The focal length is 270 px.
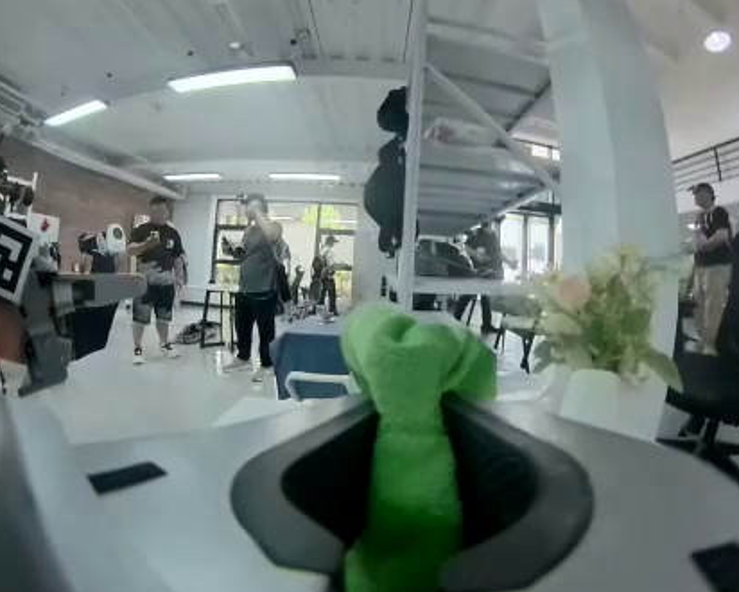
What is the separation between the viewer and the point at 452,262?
1.579 m

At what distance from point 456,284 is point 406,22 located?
2.138m

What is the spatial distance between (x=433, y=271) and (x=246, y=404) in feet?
4.143

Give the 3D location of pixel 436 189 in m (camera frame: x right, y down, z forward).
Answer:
(0.302, -0.494, 1.150)

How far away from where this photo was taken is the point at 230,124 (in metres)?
3.121

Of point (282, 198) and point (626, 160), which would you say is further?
point (282, 198)

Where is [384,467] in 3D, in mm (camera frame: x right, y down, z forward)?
(3, 58, 86)

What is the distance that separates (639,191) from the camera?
1.283 ft

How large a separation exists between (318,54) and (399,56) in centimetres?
72.9

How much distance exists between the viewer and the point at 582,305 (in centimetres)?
20.0

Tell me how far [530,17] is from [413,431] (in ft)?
7.234

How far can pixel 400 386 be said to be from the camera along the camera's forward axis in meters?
0.090

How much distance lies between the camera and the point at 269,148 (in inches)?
151.05

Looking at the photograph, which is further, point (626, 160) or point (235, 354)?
point (235, 354)

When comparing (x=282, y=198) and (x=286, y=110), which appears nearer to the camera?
(x=286, y=110)

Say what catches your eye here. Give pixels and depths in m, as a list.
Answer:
- cloth [409, 397]: 0.088 m

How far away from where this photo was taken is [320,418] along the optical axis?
86mm

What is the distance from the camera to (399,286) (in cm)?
70.2
